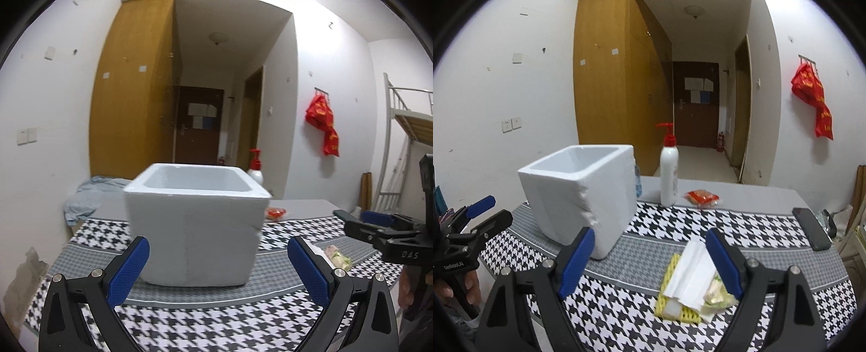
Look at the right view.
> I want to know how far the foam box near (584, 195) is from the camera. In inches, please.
Maybe 8.2 inches.
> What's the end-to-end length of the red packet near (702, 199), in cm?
8.6 centimetres.
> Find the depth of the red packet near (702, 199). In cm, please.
Roughly 40.2 centimetres from the viewpoint.
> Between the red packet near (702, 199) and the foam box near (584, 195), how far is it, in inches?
It's about 11.5 inches.
